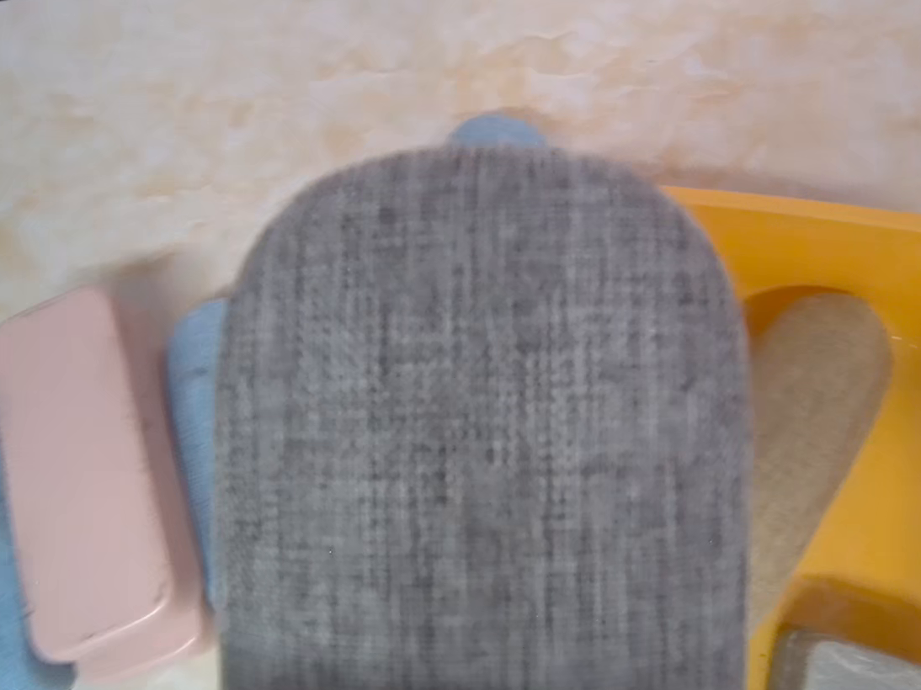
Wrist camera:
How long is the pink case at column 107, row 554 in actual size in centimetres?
17.9 centimeters
